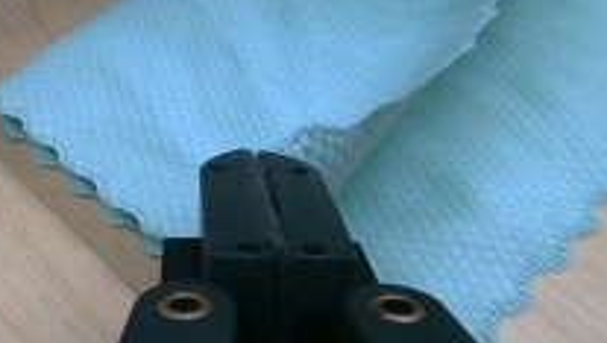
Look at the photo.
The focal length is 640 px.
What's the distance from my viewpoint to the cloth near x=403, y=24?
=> About 7.7 in
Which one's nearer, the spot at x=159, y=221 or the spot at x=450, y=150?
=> The spot at x=159, y=221
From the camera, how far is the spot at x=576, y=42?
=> About 7.7 in
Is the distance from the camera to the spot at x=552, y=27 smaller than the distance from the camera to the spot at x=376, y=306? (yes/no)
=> No
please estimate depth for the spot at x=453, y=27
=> About 7.7 in
